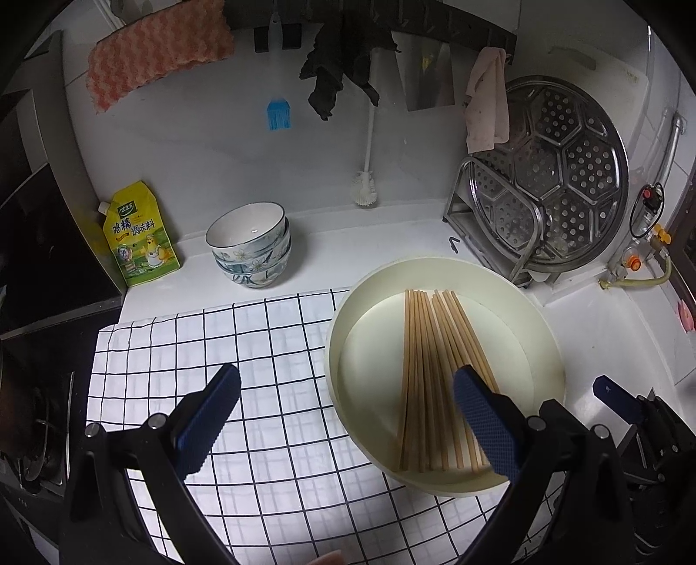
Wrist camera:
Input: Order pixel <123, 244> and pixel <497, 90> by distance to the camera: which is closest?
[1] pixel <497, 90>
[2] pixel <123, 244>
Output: 1
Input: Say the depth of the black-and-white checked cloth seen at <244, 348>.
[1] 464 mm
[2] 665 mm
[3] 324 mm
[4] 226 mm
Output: 3
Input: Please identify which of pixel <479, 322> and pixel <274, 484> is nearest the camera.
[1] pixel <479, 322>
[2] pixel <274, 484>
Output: 2
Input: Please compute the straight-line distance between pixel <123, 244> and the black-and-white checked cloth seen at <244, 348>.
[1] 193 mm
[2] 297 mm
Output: 2
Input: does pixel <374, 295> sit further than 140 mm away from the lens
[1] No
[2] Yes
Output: 2
